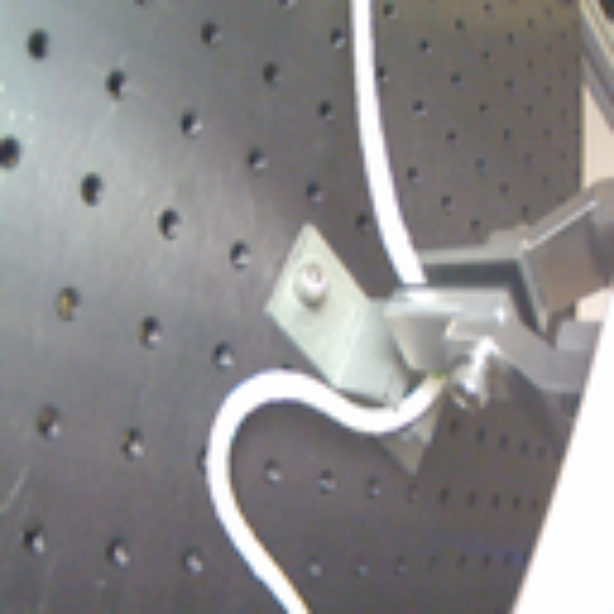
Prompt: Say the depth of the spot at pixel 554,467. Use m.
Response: around 0.293 metres

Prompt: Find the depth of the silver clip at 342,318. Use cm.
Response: around 17.8 centimetres

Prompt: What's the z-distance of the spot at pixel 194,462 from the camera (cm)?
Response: around 14.6 centimetres

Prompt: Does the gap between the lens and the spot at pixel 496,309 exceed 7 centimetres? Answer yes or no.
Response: yes

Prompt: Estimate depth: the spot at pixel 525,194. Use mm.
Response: around 267 millimetres

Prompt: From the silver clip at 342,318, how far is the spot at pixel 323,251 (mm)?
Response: around 20 millimetres

